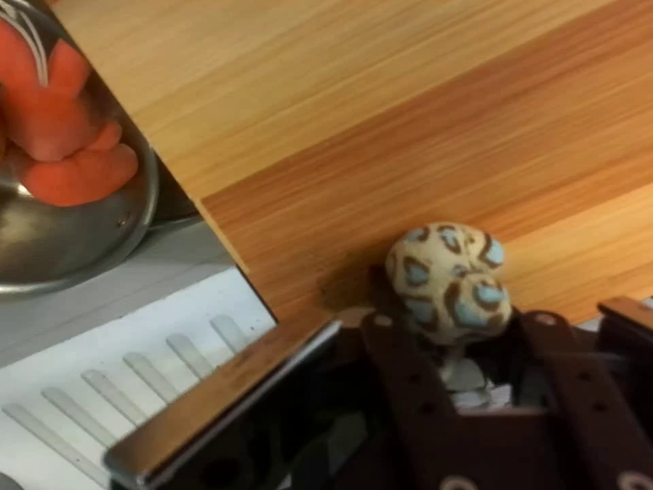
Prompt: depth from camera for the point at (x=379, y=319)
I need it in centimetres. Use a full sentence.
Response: From the viewpoint of this photo, the point at (x=379, y=319) is 12.4 cm away.

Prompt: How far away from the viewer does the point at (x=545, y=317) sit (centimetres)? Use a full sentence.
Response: The point at (x=545, y=317) appears at a camera distance of 12.3 cm.

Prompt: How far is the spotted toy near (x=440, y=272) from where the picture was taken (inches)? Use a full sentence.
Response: The camera sees the spotted toy near (x=440, y=272) at a depth of 5.2 in.

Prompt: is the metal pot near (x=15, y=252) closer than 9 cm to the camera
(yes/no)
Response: no

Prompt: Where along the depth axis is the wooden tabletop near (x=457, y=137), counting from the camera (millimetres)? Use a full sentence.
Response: The z-distance from the camera to the wooden tabletop near (x=457, y=137) is 140 mm.

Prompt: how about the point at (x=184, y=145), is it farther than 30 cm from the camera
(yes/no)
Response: no

